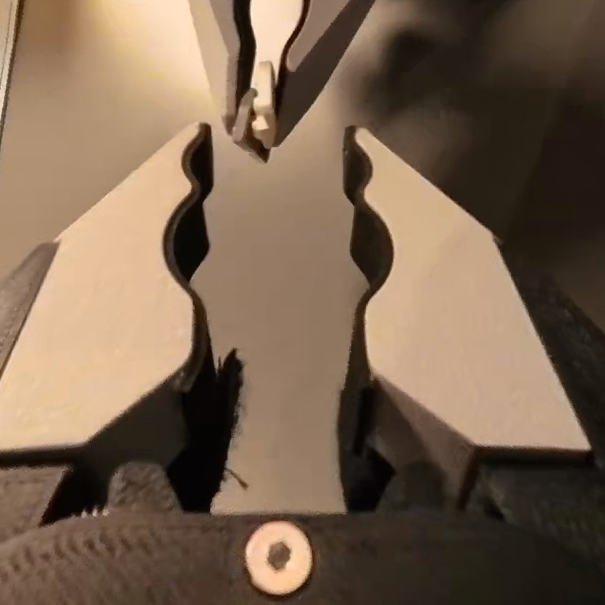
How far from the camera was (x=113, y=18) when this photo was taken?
23.6 centimetres

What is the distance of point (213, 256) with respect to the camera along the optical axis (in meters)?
0.190

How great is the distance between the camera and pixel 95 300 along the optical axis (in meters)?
0.083

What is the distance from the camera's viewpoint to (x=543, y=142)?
5.95 inches

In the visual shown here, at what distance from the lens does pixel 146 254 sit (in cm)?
9.1

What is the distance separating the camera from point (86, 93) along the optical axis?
0.766 feet

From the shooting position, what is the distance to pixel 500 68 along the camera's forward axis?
0.520 ft

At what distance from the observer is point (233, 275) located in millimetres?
186

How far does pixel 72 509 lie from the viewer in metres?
0.066
